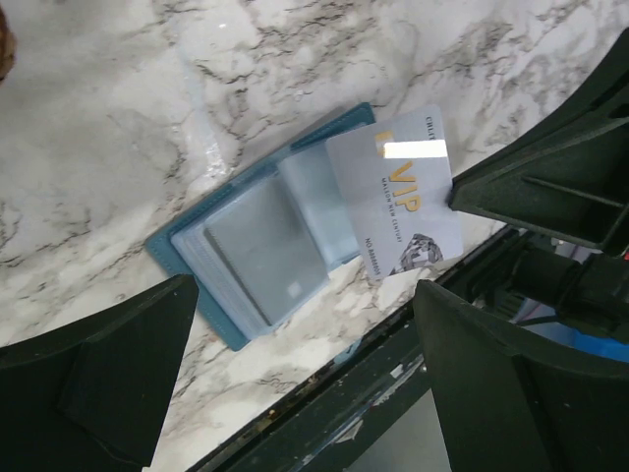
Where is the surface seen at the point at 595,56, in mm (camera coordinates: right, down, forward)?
(324, -215, 445)

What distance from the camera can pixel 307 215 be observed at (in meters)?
0.25

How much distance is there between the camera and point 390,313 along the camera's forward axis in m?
0.36

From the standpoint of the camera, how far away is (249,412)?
0.963 feet

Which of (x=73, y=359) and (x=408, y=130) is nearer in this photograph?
(x=73, y=359)

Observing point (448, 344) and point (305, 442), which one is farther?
point (305, 442)

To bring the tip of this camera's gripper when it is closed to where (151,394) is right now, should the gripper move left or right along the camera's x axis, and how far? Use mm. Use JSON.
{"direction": "left", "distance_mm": 42}

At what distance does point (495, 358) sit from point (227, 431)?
26.0 centimetres

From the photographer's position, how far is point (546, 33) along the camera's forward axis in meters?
0.37

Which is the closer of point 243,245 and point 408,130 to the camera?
point 408,130

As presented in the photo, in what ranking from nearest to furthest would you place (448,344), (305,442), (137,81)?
1. (448,344)
2. (137,81)
3. (305,442)

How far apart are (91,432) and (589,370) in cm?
9.8

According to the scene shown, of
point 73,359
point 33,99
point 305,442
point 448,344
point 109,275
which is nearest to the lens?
point 73,359

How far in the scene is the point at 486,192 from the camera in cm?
18.7

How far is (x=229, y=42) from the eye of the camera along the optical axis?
197mm

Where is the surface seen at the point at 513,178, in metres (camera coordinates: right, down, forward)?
(0.095, -0.030, 0.185)

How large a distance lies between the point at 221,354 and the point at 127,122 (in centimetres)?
15.7

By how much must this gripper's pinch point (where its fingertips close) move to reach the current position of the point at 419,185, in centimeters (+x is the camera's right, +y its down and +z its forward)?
(5.5, -4.5, 3.4)

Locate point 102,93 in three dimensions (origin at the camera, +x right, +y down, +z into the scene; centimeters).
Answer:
(-9.7, -6.6, 17.2)

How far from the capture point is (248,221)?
22.0cm

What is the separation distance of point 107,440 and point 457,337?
8.9 centimetres

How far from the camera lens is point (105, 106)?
174mm

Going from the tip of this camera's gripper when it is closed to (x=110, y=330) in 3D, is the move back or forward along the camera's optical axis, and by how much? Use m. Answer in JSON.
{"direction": "back", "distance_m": 0.059}

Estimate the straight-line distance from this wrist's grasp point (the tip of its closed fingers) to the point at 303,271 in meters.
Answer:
0.11

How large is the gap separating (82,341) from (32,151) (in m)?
0.12

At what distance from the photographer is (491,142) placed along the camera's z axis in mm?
373

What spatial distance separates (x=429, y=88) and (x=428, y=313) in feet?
0.74
